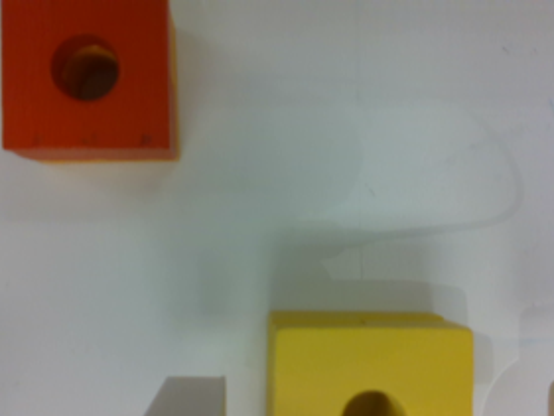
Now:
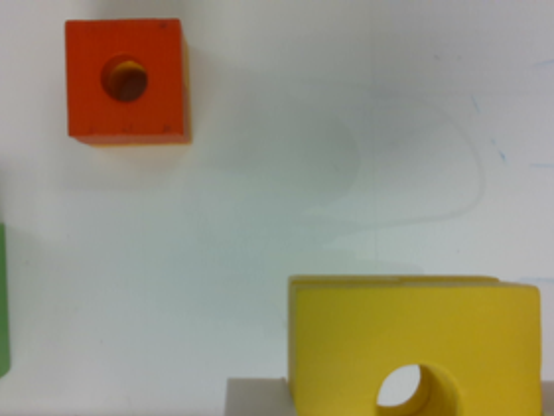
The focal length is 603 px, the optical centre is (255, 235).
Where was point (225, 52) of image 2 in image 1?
[226, 37]
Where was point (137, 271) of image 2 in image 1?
[103, 330]
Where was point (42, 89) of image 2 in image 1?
out of view
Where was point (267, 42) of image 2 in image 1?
[281, 25]
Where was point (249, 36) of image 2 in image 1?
[258, 16]
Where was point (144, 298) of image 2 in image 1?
[113, 368]
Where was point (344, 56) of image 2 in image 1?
[383, 45]
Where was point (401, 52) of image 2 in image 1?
[459, 41]
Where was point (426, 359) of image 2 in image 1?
moved
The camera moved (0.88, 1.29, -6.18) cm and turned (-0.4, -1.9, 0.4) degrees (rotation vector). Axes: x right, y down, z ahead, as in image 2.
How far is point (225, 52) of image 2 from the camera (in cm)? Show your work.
In image 1: (226, 37)
Lens distortion: small
Corrected for the turn = (226, 37) rotated by (0.4, 1.9, -0.4) degrees = (245, 33)
Parallax in x = 245 − 225 = 20 px
Pixels from centre = 245 − 255 = -10 px
Depth = (focal length × move right − pixels from centre × move ahead) ÷ parallax = (603 × 0.88 − (-10) × (-6.18)) ÷ 20 = (530.64 − 61.8) ÷ 20 = 468.84 ÷ 20 = 23.4 cm
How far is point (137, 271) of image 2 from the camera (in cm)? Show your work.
In image 1: (103, 330)
Lens distortion: small
Corrected for the turn = (103, 330) rotated by (0.4, 1.9, -0.4) degrees = (125, 326)
Parallax in y = 326 − 271 = 55 px
Pixels from centre = 326 − 235 = 91 px
Depth = (focal length × move down − pixels from centre × move ahead) ÷ parallax = (603 × 1.29 − 91 × (-6.18)) ÷ 55 = (777.87 − (-562.38)) ÷ 55 = 1340.25 ÷ 55 = 24.4 cm
